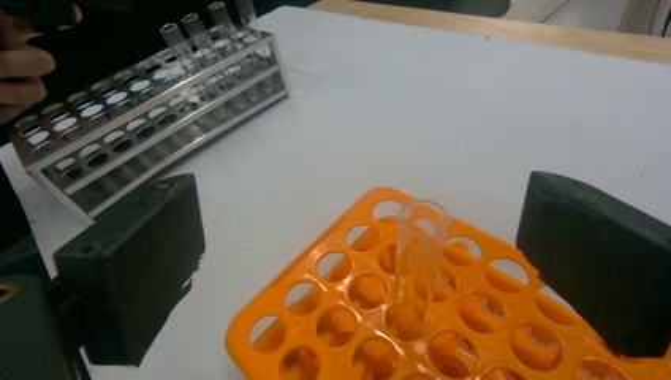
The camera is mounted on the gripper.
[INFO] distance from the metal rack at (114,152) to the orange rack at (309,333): 26 centimeters.
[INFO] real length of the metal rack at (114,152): 24 centimeters.
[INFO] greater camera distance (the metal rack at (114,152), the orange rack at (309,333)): The metal rack.
